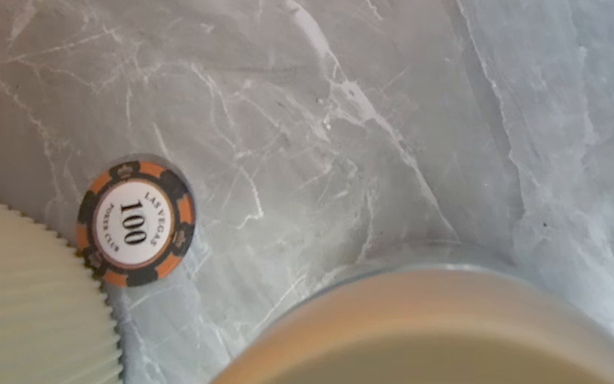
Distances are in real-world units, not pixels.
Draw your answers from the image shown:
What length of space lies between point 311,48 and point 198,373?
11.0 cm

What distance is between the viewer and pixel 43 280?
0.174 m

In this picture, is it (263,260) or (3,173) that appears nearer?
(263,260)

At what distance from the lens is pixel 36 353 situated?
0.160 meters

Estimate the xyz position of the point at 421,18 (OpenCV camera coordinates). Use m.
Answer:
(0.041, -0.058, 0.167)

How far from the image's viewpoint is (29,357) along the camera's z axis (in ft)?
0.515

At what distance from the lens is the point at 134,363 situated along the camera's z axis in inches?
7.60

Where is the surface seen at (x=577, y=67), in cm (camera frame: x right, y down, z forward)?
(9.4, -4.0, 15.1)

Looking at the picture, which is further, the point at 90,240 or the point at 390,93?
the point at 90,240

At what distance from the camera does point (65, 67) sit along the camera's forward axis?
0.203 m

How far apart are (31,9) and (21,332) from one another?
112 mm

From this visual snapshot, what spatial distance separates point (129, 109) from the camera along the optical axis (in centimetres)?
19.6

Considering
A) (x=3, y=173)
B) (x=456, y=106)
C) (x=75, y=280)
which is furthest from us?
(x=3, y=173)

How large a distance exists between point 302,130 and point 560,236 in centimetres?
9.6

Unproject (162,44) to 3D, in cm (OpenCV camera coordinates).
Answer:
(-4.9, -5.1, 19.3)

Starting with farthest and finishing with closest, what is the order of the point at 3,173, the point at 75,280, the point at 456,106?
the point at 3,173 → the point at 75,280 → the point at 456,106

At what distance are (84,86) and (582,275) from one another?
186 mm

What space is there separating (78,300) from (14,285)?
0.022m

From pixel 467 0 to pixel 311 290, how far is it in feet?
0.359

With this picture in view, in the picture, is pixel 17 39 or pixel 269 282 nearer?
pixel 269 282

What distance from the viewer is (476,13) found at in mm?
161

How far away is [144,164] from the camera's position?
0.192 metres

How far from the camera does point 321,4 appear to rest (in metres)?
0.177
